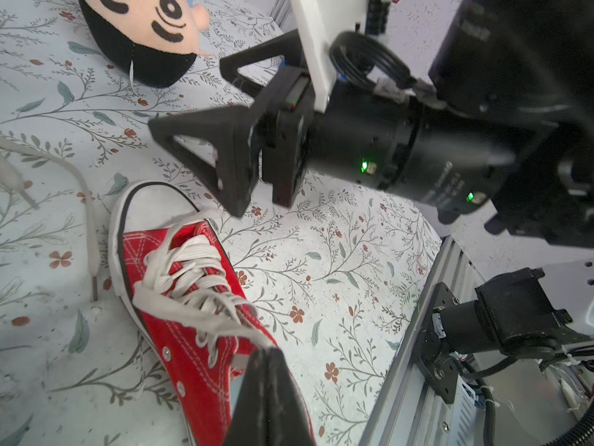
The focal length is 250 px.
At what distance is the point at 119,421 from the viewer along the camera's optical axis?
0.145m

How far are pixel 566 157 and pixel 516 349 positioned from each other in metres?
0.294

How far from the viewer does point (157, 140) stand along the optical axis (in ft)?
0.454

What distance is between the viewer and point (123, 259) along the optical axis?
0.564 feet

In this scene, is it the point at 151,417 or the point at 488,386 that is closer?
the point at 151,417

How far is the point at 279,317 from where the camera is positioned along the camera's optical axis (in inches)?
9.79

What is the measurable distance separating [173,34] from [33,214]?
21.0 cm

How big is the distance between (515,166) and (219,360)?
180 mm

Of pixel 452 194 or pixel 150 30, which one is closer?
pixel 452 194

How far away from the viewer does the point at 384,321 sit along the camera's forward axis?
34.5 cm

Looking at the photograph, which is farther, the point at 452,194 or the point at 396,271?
the point at 396,271

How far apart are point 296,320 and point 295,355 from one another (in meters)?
0.031

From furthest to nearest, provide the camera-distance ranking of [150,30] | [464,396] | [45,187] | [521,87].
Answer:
[464,396]
[150,30]
[45,187]
[521,87]

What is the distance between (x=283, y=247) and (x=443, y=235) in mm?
517

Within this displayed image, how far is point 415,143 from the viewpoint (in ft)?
0.443

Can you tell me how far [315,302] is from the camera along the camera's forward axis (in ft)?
0.941

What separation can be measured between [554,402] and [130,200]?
2.599 feet

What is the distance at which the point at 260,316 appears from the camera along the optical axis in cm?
23.6

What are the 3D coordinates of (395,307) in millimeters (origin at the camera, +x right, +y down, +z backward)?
(139, 114, -374)

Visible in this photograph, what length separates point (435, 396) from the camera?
33.9 centimetres

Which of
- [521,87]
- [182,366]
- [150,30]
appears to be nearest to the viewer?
[521,87]

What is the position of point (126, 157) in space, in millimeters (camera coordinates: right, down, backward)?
(-165, -59, -225)

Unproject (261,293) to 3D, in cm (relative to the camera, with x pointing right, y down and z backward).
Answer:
(-3.8, 6.7, -24.9)
